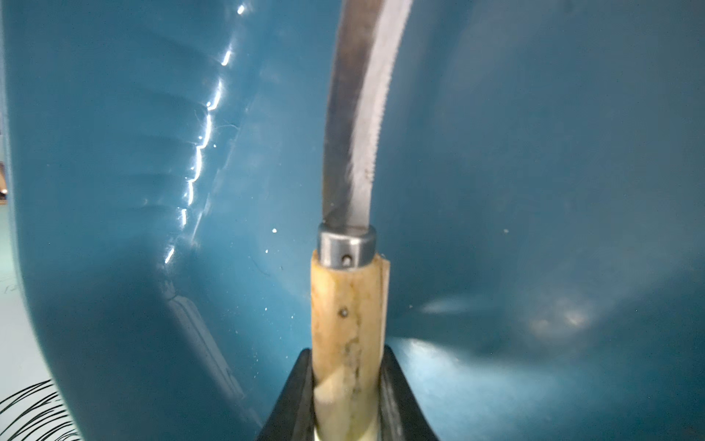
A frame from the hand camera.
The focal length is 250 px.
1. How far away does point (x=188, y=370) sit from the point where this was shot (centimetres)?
I'd estimate 15.4 centimetres.
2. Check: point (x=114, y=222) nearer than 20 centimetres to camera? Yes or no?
yes
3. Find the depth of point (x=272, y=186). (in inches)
It's 4.7 inches away.
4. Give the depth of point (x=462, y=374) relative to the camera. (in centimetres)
I'd estimate 9.5 centimetres.
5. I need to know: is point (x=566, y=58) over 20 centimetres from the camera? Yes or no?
no
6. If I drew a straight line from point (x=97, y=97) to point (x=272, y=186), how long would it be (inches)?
It's about 2.9 inches.
